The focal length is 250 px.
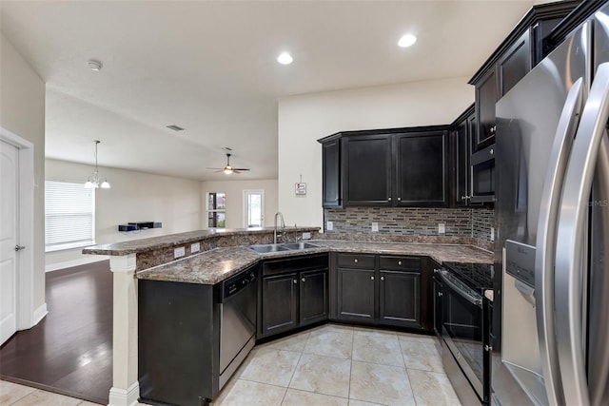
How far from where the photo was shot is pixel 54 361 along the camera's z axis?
7.30 feet

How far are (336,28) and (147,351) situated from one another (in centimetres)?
305

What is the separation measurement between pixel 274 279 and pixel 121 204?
6.82 meters

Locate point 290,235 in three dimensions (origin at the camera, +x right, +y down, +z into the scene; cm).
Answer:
(-18, 43, 334)

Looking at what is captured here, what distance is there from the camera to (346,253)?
2.84 metres

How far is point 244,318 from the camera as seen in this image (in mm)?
2154

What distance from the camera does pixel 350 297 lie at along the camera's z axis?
2.84 m

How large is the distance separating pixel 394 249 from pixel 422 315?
2.36ft

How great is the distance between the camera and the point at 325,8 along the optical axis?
6.66 feet

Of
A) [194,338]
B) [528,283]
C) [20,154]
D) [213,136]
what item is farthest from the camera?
[213,136]

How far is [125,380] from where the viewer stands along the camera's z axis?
5.68 feet

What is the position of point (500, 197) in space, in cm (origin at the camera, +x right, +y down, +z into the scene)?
(71, -2, 90)

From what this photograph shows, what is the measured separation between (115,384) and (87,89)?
11.8ft

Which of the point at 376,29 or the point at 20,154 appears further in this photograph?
the point at 20,154

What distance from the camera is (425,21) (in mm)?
2203

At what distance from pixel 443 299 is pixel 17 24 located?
4364 millimetres

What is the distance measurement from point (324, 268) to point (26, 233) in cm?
340

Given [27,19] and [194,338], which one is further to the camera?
[27,19]

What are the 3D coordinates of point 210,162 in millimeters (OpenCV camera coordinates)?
(-2954, -1290, 7863)

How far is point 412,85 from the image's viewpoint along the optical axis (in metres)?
3.34

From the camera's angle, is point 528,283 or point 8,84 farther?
point 8,84

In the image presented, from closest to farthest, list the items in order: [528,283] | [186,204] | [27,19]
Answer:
[528,283] < [27,19] < [186,204]

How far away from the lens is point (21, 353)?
235 cm
